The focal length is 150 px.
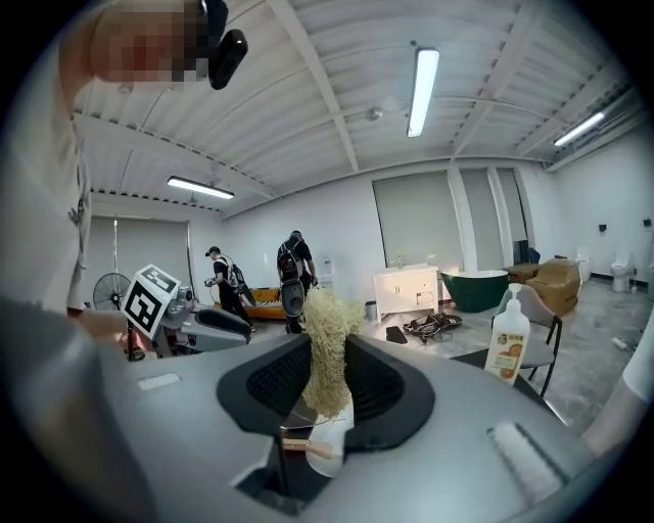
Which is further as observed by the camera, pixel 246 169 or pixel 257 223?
pixel 257 223

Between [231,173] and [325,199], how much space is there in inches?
69.52

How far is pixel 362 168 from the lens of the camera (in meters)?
2.483

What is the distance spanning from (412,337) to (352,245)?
1829mm

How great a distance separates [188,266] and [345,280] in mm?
3646

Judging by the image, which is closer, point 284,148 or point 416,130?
point 416,130

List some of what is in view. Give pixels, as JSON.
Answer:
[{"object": "pan", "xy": [333, 442]}, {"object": "sponge", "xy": [327, 337]}]

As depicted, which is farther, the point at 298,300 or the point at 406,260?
the point at 406,260

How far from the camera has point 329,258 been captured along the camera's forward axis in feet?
9.443

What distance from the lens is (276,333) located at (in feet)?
7.729

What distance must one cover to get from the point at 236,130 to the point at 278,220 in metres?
2.047

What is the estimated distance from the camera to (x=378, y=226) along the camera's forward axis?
107.71 inches

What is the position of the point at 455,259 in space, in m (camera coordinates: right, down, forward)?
(2.306, 0.004, 2.425)

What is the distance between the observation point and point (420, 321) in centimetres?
196.9

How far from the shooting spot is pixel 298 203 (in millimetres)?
3111

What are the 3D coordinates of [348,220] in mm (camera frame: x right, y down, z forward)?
(333, -753, 2861)

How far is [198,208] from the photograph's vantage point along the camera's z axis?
9.942 feet

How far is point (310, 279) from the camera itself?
209.4 cm
